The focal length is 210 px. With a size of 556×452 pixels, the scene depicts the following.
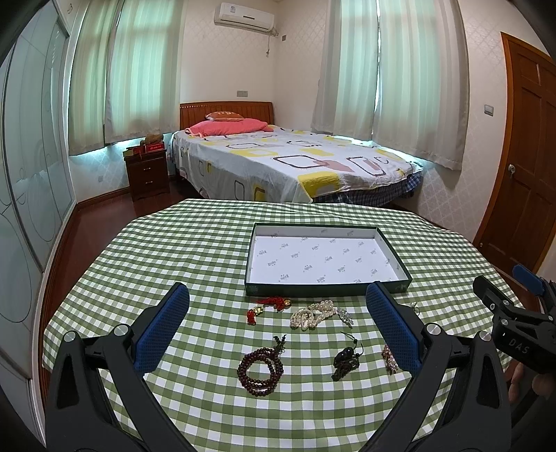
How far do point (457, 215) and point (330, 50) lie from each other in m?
2.094

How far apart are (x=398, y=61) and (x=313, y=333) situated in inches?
84.48

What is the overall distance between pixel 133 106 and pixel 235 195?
185.5 centimetres

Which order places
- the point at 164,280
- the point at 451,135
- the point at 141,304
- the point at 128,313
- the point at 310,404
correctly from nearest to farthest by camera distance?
the point at 310,404 → the point at 128,313 → the point at 141,304 → the point at 164,280 → the point at 451,135

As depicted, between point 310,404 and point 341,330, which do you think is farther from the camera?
point 341,330

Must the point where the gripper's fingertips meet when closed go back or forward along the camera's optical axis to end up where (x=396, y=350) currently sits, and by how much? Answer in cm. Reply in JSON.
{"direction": "back", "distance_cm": 5.9}

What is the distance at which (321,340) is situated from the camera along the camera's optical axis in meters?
0.295

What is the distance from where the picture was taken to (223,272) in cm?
42.6

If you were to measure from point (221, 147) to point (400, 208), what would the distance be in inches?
66.02

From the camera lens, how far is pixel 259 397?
0.209m

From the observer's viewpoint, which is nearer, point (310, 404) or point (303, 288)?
point (310, 404)

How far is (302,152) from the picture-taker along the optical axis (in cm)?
123.6

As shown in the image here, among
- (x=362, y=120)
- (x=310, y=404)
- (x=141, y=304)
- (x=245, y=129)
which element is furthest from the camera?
(x=245, y=129)

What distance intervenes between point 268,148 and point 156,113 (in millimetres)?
1649

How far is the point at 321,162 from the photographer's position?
1.029 metres

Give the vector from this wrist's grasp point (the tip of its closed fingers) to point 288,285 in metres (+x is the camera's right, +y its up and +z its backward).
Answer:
(0.018, -0.070, -0.224)

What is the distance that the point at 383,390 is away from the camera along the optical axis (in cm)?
20.6

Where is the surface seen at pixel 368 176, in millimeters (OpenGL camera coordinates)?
(492, 262, -1073)

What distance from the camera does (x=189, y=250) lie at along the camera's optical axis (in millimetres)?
480

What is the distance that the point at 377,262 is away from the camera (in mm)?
464

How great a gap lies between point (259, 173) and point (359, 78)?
1636 millimetres

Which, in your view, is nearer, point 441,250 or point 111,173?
point 441,250

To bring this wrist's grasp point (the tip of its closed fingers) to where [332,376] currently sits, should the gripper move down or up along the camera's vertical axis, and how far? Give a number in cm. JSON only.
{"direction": "down", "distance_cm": 17.7}

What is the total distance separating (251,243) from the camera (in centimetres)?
46.7

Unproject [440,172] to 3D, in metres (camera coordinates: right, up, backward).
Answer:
(1.399, 0.447, -1.414)

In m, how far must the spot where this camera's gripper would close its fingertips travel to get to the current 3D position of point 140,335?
0.087

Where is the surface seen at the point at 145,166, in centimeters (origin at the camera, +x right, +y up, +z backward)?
(-135.5, 58.6, -182.5)
